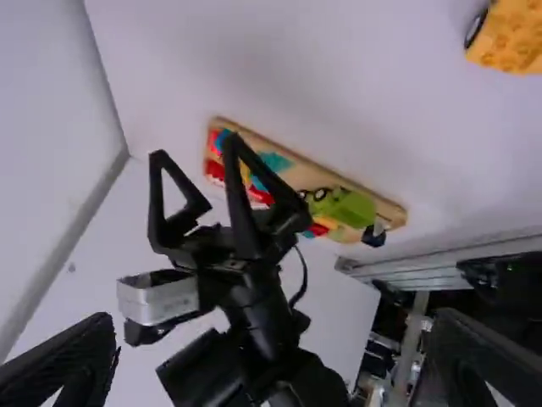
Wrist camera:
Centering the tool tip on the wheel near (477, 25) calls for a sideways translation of 15.3 centimetres to the right.
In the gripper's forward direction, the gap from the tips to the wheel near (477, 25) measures 21.3 centimetres.
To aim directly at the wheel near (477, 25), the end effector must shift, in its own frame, up.
